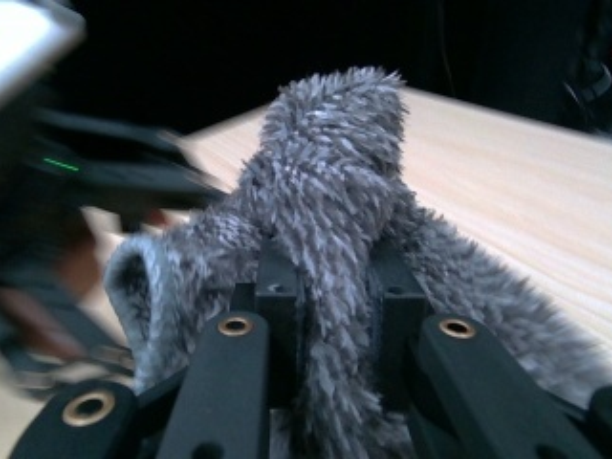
1. For this image, is the camera closer to the grey fuzzy cloth at pixel (x=335, y=220) or not, when compared with the surface at (x=20, y=266)?
A) No
B) Yes
B
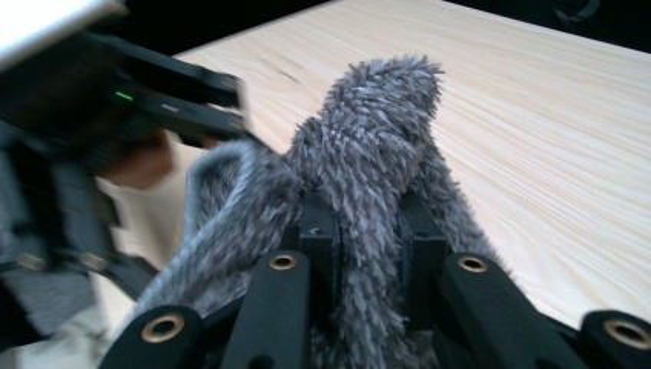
2. For this image, is the camera closer to the fuzzy grey cloth at pixel (x=369, y=162) or not, when compared with the surface at (x=573, y=311)?
A) Yes
B) No
A
